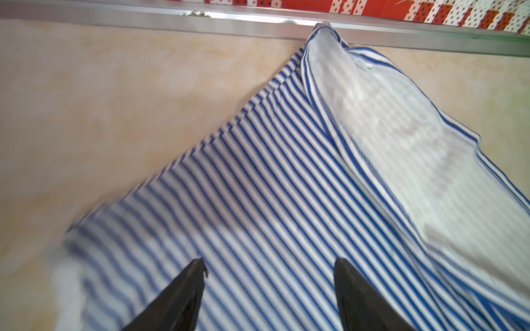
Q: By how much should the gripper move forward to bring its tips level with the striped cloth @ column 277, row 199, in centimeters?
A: 7.5 centimeters
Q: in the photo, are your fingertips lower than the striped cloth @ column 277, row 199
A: yes
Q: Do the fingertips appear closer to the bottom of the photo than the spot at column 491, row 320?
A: no
